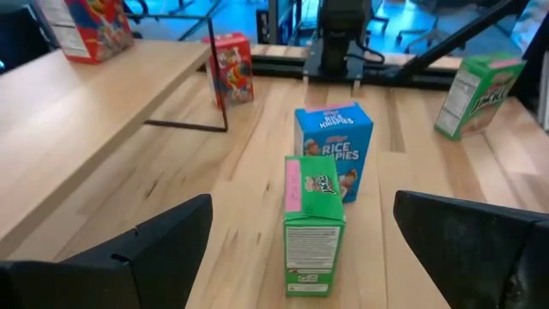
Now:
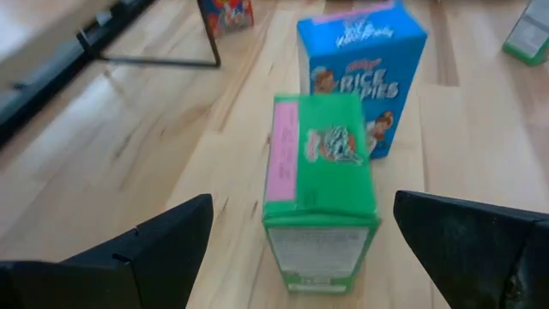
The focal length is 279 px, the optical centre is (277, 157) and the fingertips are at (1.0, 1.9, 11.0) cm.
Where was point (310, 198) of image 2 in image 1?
[309, 210]
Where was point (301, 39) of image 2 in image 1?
[298, 122]
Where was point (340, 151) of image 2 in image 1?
[324, 188]
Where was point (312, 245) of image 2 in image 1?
[308, 242]
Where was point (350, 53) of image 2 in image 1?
[328, 132]
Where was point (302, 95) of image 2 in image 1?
[298, 156]
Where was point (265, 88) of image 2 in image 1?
[263, 149]
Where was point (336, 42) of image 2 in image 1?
[320, 124]
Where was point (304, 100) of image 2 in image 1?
[302, 159]
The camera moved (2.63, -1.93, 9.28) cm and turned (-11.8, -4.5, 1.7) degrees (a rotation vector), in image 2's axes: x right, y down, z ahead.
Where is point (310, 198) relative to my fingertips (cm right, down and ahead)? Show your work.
In image 1: (309, 210)
Lens distortion: small
Corrected for the turn = (309, 210) rotated by (11.8, 4.5, -1.7) degrees = (331, 151)
Parallax in y = 151 - 198 = -47 px
Pixels from centre = 151 - 157 = -6 px
Depth = (focal length · move down - pixels from centre · move ahead) / parallax = (279 · (-1.93) - (-6) · 9.28) / (-47) = (-538.47 - (-55.68)) / (-47) = -482.79 / (-47) = 10.3 cm
Right of the camera = (x - centre x) · depth / focal length = (310 - 277) · 10.3 / 279 = 1.2 cm
Down from the camera = (y - centre y) · depth / focal length = (198 - 157) · 10.3 / 279 = 1.5 cm
From the fingertips = (right, down, depth) - fingertips = (1.2, 1.5, 10.3) - (1.0, 1.9, 11.0) = (0.2, -0.4, -0.7) cm
Between the fingers? yes
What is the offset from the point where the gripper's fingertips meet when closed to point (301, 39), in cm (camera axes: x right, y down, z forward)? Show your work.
In image 1: (298, 122)
Lens distortion: small
Corrected for the turn = (298, 122) rotated by (11.8, 4.5, -1.7) degrees = (320, 60)
Parallax in y = 60 - 39 = 21 px
Pixels from centre = 60 - 157 = -97 px
Depth = (focal length · move down - pixels from centre · move ahead) / parallax = (279 · (-1.93) - (-97) · 9.28) / 21 = (-538.47 - (-900.16)) / 21 = 361.69 / 21 = 17.2 cm
Right of the camera = (x - centre x) · depth / focal length = (301 - 277) · 17.2 / 279 = 1.5 cm
Down from the camera = (y - centre y) · depth / focal length = (39 - 157) · 17.2 / 279 = -7.3 cm
From the fingertips = (right, down, depth) - fingertips = (1.5, -7.3, 17.2) - (1.0, 1.9, 11.0) = (0.5, -9.2, 6.2) cm
Between the fingers? no
